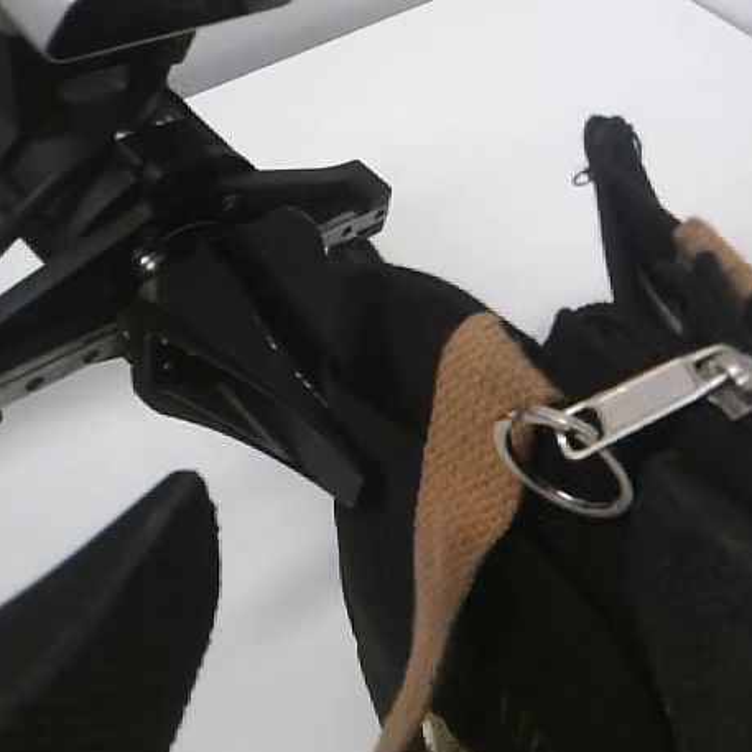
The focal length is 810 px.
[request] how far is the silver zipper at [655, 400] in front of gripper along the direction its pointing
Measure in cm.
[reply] 0.9 cm
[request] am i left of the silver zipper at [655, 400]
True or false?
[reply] true
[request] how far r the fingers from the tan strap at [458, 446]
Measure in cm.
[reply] 3.1 cm
